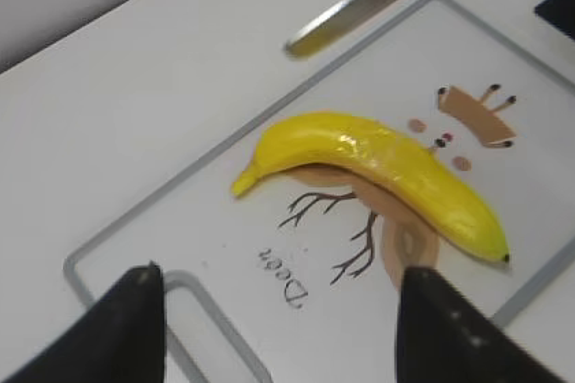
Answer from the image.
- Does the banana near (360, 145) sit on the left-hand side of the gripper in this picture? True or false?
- false
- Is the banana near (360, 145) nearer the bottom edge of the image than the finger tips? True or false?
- false
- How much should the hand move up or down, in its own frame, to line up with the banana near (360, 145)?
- 9.0 cm down
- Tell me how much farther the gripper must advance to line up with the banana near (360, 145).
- 32.5 cm
